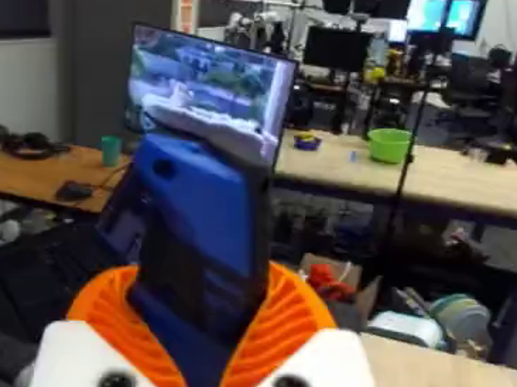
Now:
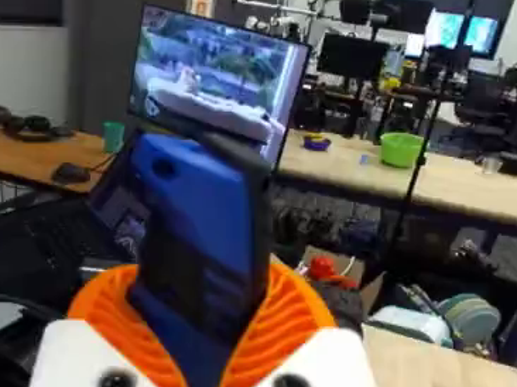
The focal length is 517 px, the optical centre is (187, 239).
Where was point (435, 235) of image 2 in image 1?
[427, 226]
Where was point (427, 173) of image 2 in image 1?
[416, 168]
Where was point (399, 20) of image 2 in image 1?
[380, 8]
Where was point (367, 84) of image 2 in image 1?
[353, 74]
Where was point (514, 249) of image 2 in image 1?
[505, 234]
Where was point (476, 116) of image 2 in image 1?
[462, 99]
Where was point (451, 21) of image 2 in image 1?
[432, 4]
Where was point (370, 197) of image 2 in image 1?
[362, 194]
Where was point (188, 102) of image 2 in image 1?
[183, 117]
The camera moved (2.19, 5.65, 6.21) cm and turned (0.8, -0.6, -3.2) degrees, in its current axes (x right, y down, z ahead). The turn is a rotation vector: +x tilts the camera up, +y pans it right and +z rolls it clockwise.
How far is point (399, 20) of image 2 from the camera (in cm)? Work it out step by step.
Match in image 1: (380, 8)
Lens distortion: small
With the camera's turn undone = (380, 8) rotated by (-0.8, 0.6, 3.2) degrees = (397, 27)
Disparity in y = 27 − 20 = 7 px, too small to triangulate
Depth by eye ≈ 603.2 cm
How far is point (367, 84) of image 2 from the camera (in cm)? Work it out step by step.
Match in image 1: (353, 74)
Lens distortion: small
With the camera's turn undone = (353, 74) rotated by (-0.8, 0.6, 3.2) degrees = (367, 91)
Disparity in y = 91 − 84 = 7 px, too small to triangulate
Depth by eye ≈ 477.9 cm
